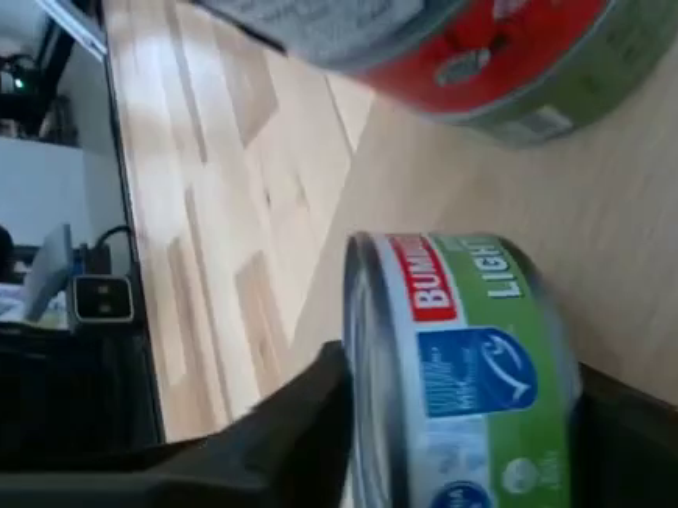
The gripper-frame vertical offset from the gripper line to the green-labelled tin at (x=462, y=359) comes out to 0.6 inches up.
